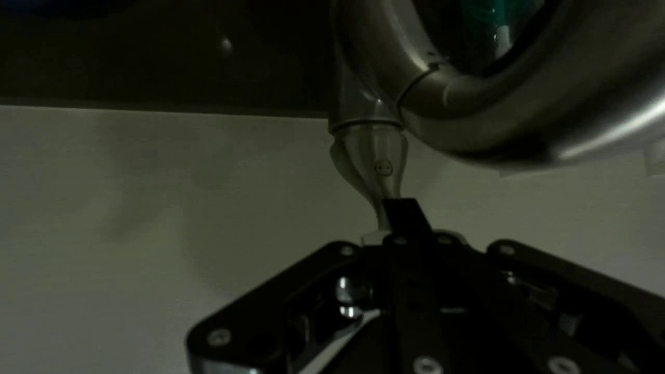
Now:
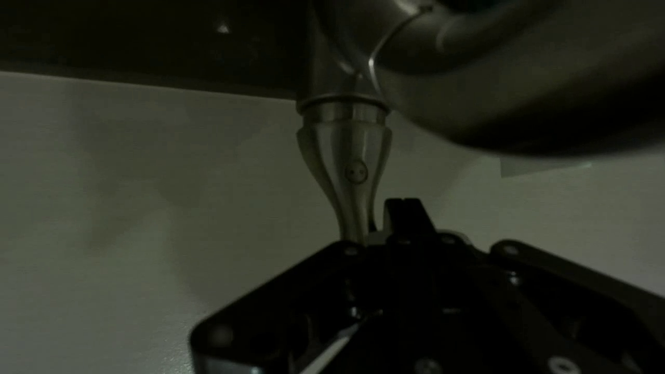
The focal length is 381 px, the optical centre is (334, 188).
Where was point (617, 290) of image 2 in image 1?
on the gripper
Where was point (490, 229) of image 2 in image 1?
[488, 224]
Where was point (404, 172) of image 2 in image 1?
[414, 177]
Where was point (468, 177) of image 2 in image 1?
[470, 179]
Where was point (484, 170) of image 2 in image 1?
[485, 172]
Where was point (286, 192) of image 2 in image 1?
[312, 199]
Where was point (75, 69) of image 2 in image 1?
[132, 101]
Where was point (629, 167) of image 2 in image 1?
[616, 165]
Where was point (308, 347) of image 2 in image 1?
on the gripper
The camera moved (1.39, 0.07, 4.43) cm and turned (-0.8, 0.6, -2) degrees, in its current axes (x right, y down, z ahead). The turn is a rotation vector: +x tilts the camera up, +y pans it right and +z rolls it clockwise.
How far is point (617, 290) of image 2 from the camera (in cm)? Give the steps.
In image 1: it moves with the camera, so can't triangulate
Estimated depth ≈ 10.1 cm
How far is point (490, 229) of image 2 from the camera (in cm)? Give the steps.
In image 1: (488, 224)
Lens distortion: small
Corrected for the turn = (488, 224) rotated by (0.8, -0.6, 2) degrees = (482, 224)
Parallax in x = 482 − 490 = -8 px, too small to triangulate
Estimated depth ≈ 32.9 cm
